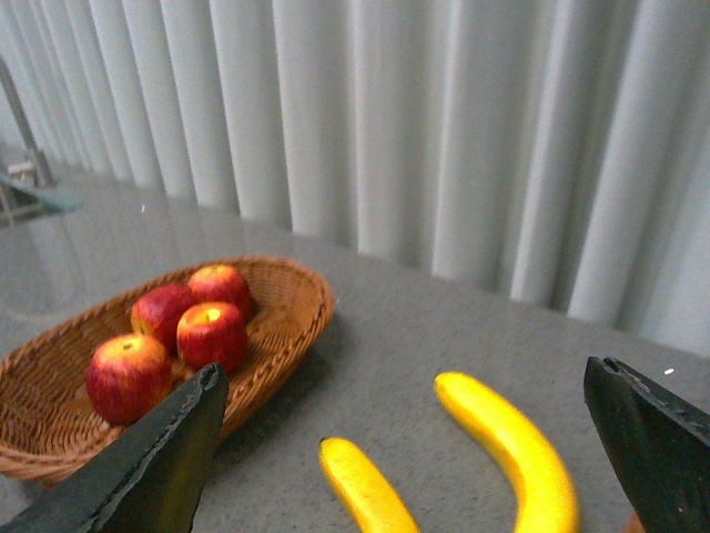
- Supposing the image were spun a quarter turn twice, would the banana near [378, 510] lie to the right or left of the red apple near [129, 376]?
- Left
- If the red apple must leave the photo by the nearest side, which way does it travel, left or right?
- Left
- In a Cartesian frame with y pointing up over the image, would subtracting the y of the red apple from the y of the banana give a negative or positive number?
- Negative
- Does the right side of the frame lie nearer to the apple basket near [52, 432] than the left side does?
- No
